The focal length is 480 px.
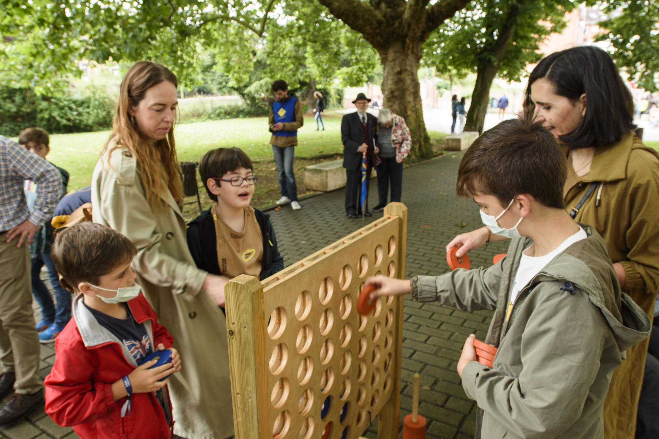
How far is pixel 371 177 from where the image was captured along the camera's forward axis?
11.6 m

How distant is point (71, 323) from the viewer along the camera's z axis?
81.3 inches

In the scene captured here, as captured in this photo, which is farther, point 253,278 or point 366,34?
point 366,34

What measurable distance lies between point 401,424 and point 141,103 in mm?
2479

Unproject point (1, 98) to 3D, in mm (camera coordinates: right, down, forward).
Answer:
(-15870, -5841, 23453)

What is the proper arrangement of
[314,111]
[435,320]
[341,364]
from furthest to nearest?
1. [314,111]
2. [435,320]
3. [341,364]

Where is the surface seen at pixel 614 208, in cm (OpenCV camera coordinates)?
(117, -5, 198)

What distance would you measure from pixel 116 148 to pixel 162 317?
0.87 meters

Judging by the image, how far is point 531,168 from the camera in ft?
4.75

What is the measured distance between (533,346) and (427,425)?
2000 mm

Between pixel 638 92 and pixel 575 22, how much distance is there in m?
29.7

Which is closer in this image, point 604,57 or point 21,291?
point 604,57

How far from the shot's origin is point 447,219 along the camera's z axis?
8297mm

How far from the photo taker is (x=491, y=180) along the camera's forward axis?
1.50 meters

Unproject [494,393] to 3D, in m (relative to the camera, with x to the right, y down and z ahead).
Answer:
(0.50, 0.53, 1.48)

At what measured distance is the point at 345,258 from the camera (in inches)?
70.8

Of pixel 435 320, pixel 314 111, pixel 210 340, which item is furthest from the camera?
pixel 314 111

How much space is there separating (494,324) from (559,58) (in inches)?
47.3

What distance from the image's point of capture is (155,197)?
2227 millimetres

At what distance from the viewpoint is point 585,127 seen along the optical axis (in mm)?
2021

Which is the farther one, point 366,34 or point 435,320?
point 366,34

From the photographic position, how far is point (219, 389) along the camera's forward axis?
101 inches

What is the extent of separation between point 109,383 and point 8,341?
1.74m
